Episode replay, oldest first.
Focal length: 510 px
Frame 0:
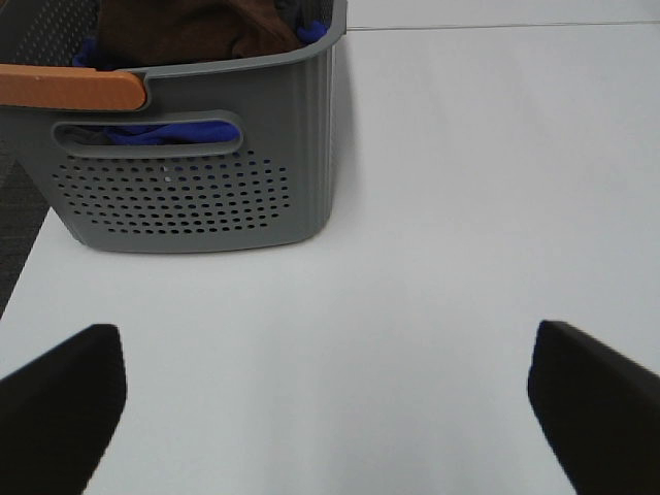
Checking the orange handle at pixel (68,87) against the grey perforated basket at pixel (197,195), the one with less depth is the orange handle.
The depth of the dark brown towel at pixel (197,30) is 48.3 cm.
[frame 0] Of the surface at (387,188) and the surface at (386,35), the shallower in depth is the surface at (387,188).
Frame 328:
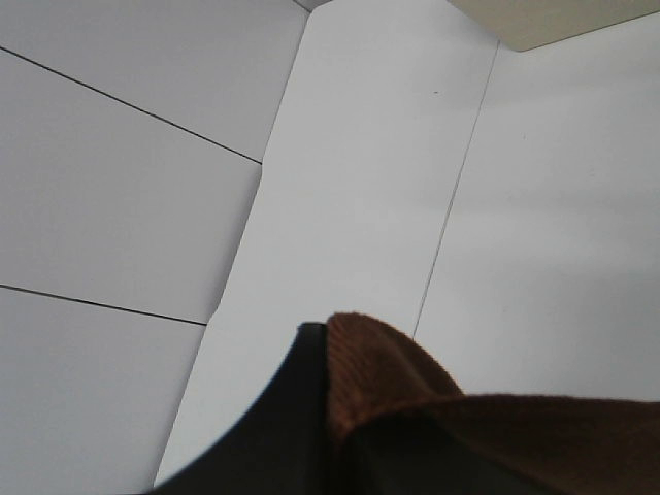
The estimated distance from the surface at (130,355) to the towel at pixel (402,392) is 96.7 cm.
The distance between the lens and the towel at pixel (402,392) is 8.6 cm.
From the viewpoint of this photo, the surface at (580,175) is 59.4 cm away.
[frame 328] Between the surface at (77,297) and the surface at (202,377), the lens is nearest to the surface at (77,297).
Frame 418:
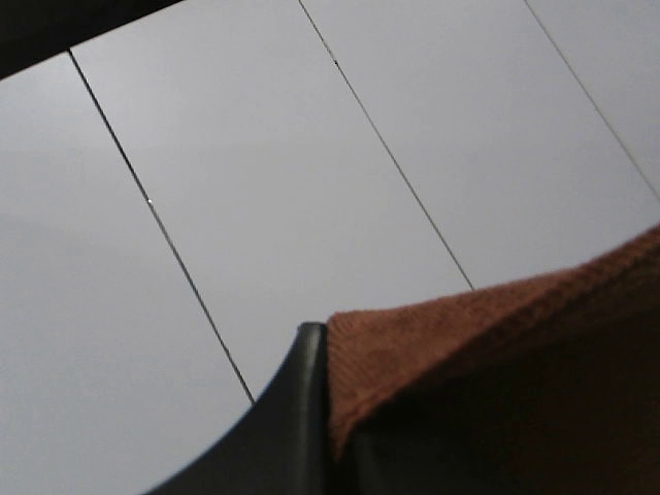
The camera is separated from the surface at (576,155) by 81.6 cm.
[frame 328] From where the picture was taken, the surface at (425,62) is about 84.5 cm away.
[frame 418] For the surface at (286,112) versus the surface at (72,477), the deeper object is the surface at (286,112).
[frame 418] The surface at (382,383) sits 8.7 cm from the camera.
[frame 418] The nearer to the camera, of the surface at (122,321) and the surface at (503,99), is the surface at (122,321).
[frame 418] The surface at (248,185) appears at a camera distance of 69.6 cm.
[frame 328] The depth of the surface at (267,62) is 109.4 cm.
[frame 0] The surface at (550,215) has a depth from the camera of 47.1 cm.
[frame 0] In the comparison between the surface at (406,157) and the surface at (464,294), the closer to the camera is the surface at (464,294).
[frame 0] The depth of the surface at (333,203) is 48.8 cm.
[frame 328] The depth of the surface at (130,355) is 94.9 cm.
